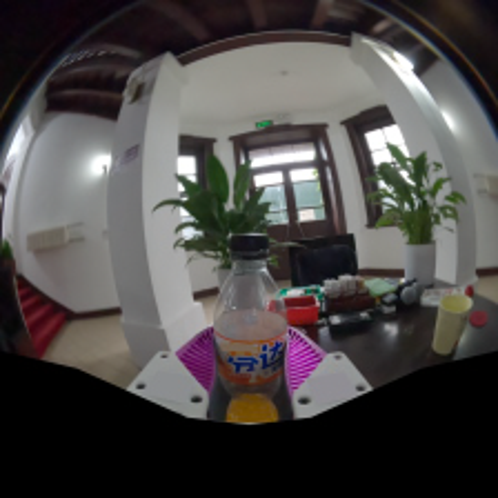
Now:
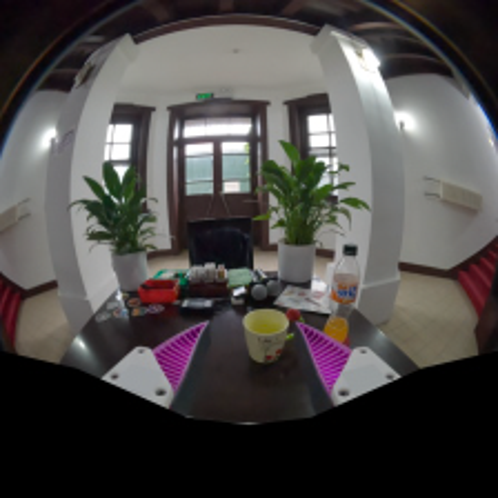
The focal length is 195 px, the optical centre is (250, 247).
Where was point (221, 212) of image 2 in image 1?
[298, 241]
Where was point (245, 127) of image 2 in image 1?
[310, 153]
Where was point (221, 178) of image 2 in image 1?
[295, 207]
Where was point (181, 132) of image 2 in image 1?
[247, 162]
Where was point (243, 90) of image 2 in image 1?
[299, 114]
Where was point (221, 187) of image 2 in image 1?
[296, 216]
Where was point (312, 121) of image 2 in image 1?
[370, 138]
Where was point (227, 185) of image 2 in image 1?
[302, 214]
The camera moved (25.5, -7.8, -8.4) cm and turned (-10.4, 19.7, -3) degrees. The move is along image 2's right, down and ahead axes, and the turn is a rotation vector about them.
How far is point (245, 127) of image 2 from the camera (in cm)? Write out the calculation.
Same point in image 1: (310, 153)
Lens distortion: too large to triangulate
Estimated depth: about 356.7 cm
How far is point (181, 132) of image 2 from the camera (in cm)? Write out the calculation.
Same point in image 1: (247, 162)
Lens distortion: too large to triangulate
Estimated depth: about 337.5 cm
